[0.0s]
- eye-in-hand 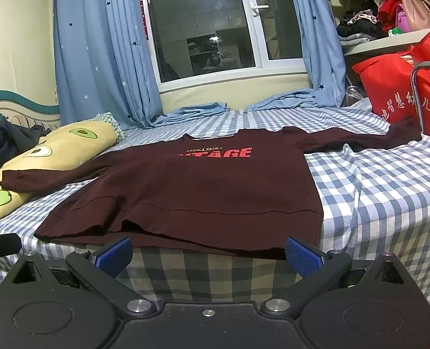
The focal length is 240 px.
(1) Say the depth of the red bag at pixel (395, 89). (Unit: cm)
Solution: 55
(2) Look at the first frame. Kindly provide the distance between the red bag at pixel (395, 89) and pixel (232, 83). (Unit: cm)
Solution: 127
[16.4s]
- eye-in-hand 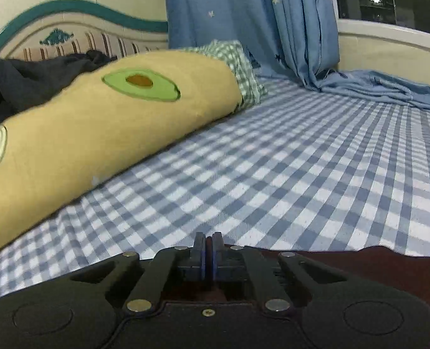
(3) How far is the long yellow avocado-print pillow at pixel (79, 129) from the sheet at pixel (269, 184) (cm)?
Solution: 28
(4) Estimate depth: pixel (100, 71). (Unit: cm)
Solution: 41
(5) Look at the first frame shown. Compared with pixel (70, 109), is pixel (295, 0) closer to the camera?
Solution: yes
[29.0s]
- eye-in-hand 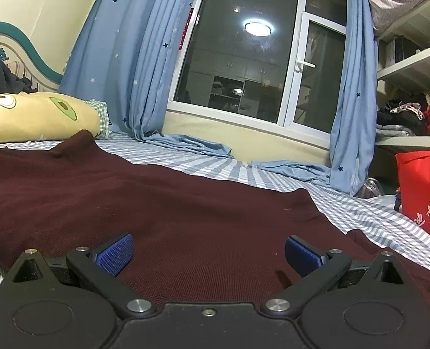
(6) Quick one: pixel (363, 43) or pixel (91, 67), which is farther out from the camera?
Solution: pixel (91, 67)
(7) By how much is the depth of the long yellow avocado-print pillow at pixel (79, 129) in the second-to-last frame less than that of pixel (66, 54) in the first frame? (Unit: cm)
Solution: 123
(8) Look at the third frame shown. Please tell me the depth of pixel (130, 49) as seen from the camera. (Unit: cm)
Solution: 140
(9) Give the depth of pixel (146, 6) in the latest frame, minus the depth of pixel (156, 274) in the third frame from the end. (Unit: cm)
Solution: 102
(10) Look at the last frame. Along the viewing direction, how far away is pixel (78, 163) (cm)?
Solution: 37
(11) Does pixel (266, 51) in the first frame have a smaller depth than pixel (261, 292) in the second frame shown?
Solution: no
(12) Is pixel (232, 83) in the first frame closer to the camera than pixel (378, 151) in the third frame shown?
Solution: no
